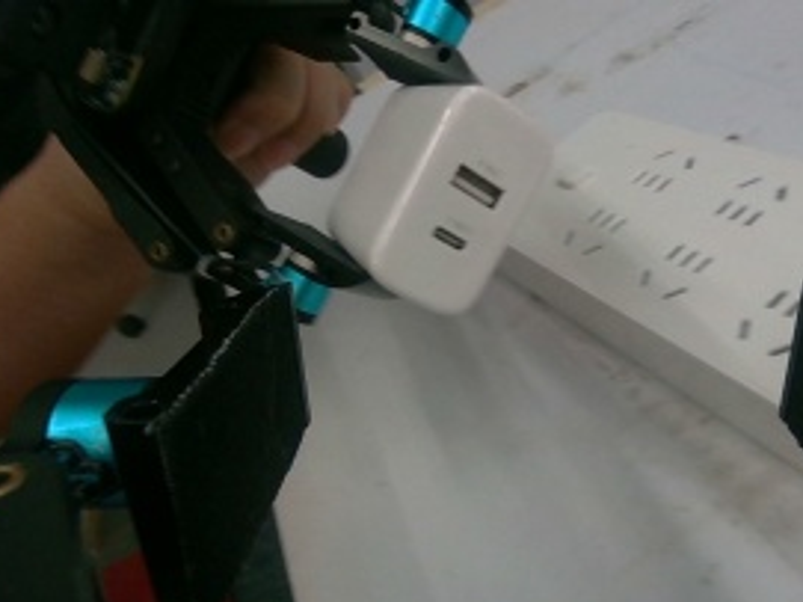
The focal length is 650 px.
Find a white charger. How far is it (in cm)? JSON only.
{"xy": [454, 158], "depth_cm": 14.5}
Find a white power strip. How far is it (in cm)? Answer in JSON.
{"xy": [680, 229], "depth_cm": 23.0}
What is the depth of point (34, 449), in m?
0.08
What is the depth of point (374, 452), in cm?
26.3
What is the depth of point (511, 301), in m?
0.29
